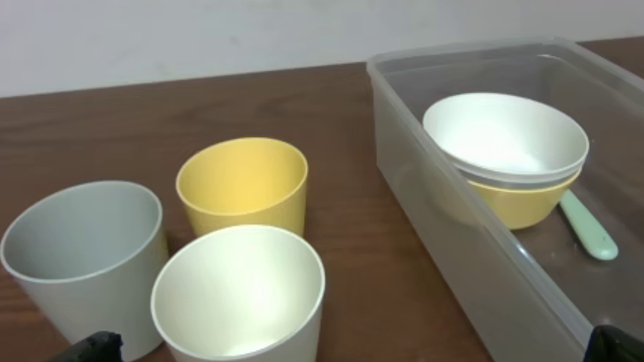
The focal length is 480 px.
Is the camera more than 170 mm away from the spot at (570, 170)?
Yep

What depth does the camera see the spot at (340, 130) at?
48.1 cm

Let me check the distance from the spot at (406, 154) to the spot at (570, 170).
10.9 cm

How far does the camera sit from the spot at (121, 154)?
45.7 cm

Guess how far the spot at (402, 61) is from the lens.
38.3 cm

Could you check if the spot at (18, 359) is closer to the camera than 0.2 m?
Nope

